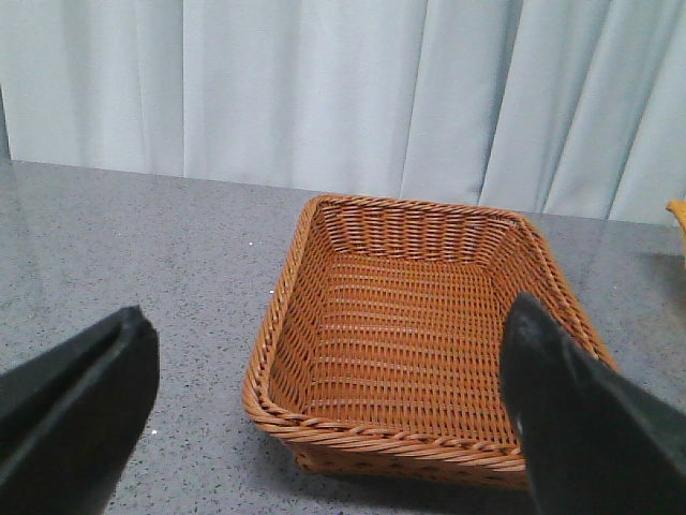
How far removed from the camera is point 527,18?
2.076ft

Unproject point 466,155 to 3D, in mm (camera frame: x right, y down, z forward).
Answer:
(169, -108, 725)

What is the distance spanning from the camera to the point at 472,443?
0.288m

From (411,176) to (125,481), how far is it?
1.737ft

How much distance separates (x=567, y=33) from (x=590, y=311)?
0.340 metres

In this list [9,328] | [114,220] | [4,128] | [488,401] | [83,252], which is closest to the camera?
[488,401]

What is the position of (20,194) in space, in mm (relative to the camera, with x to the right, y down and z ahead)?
(-411, -49, 674)

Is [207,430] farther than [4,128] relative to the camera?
No

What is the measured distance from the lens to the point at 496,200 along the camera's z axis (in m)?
0.753

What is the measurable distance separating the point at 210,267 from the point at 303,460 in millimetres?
274

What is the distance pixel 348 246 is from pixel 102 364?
0.507m

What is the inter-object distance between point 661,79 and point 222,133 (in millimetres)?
581

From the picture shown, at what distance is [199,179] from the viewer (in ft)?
2.532

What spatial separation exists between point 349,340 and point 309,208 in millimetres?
162

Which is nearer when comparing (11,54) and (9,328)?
(9,328)

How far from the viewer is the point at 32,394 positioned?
6.7 centimetres

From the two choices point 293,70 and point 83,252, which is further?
point 293,70

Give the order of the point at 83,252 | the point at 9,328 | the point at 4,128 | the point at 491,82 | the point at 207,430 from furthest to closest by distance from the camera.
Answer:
the point at 4,128
the point at 491,82
the point at 83,252
the point at 9,328
the point at 207,430

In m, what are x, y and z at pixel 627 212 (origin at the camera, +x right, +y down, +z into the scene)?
(0.409, -0.030, 0.764)

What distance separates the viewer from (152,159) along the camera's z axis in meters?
0.756

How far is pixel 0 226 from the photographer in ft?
1.955

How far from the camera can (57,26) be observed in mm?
677

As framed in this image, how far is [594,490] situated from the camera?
0.075 m
